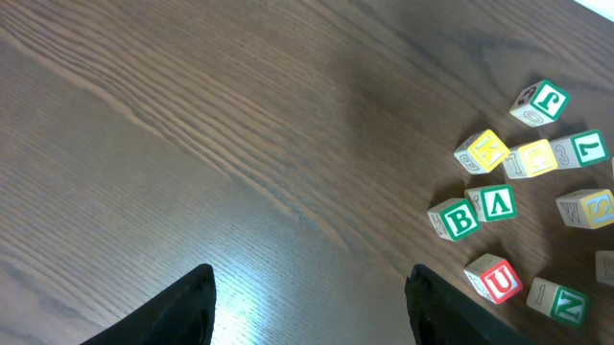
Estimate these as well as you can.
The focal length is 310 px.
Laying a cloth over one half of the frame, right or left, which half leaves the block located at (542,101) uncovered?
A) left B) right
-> A
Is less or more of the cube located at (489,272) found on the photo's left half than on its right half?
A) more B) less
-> B
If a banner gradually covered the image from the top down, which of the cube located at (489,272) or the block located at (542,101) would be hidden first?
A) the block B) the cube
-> A
